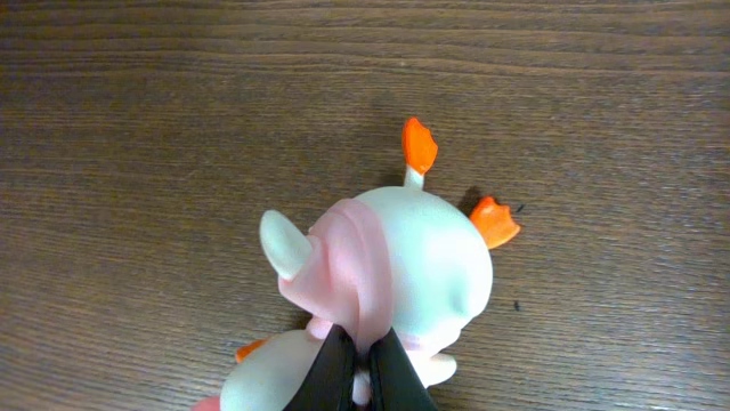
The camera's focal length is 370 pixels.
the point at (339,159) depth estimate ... 15 centimeters
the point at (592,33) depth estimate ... 14 centimeters
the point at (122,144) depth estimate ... 17 centimeters
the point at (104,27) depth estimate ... 18 centimeters
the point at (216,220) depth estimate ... 16 centimeters
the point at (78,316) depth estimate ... 16 centimeters
